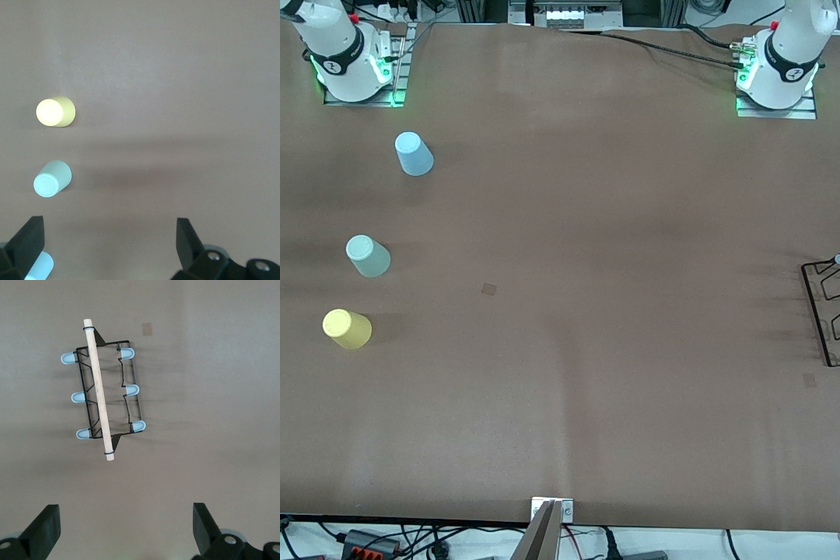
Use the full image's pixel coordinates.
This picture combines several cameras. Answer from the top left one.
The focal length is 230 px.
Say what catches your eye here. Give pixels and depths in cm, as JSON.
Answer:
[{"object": "light blue cup", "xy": [39, 266], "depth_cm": 56.3}, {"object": "yellow cup", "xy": [56, 111], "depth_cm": 46.5}, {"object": "mint cup", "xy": [53, 178], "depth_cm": 48.3}]

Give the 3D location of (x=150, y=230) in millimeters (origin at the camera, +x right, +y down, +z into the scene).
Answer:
(28, 243, 605)

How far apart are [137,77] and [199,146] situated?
23.2 cm

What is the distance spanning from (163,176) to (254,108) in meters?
0.281

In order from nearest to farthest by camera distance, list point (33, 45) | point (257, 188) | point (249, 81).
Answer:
point (33, 45), point (249, 81), point (257, 188)

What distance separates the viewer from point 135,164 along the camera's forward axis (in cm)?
57.5

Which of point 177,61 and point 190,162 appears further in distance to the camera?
point 190,162

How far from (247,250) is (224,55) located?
0.517 m

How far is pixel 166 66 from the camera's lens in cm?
54.1

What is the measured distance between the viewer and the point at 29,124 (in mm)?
546

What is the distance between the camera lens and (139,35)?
52.7 cm

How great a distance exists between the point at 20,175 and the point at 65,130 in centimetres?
16.8

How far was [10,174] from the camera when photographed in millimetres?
563

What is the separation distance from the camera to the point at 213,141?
57.5cm

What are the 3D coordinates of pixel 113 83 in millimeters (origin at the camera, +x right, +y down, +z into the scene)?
(-64, -137, 541)

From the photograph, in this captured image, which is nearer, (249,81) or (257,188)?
(249,81)

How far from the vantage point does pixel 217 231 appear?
2.015 ft

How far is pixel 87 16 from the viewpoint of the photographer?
0.515 meters
